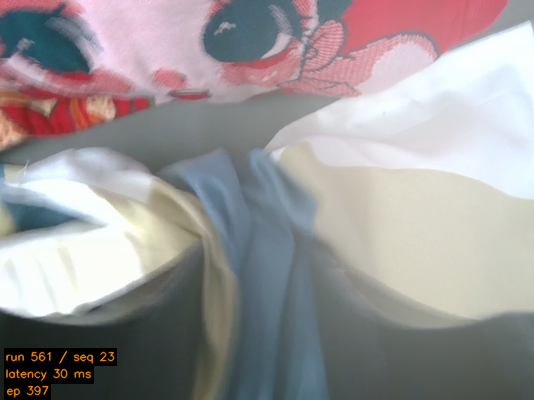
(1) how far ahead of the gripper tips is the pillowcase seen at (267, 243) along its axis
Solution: About 0.6 centimeters.
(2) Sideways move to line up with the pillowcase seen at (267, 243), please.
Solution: Right 0.4 centimeters.
